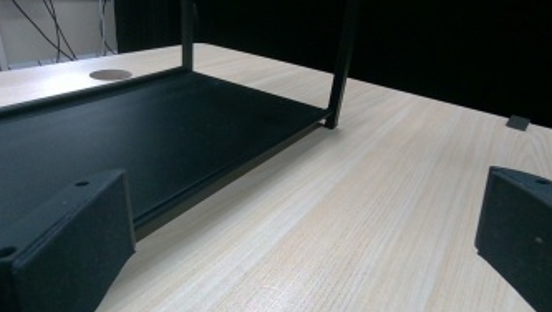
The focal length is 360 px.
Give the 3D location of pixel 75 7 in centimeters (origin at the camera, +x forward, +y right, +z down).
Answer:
(157.1, -88.6, -65.6)

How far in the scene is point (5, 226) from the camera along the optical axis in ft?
0.61

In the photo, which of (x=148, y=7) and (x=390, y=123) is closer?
(x=390, y=123)

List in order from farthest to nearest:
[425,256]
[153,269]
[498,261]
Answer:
[425,256] > [153,269] > [498,261]

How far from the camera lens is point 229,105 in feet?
1.18

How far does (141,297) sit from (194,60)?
44.9cm

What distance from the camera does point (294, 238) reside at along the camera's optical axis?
0.22 meters

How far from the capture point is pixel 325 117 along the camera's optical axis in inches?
13.88

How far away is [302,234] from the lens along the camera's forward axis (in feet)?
0.73

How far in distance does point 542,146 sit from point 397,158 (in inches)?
7.46

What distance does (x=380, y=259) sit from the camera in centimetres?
20.9

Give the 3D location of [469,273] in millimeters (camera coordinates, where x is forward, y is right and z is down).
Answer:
(206, 111, 67)

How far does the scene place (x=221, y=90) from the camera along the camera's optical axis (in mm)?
396

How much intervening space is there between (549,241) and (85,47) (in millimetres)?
1931

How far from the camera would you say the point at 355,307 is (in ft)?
0.58

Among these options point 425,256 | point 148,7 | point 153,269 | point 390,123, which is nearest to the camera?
point 153,269

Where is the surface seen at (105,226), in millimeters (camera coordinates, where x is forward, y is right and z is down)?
(79, -38, 15)

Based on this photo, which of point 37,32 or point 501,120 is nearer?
point 501,120

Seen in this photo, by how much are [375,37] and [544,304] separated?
0.96 meters

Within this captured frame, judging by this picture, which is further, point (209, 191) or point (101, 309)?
point (209, 191)

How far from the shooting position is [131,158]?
25.4 cm

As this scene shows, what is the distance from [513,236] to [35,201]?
0.750 feet

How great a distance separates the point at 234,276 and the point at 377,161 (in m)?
0.18
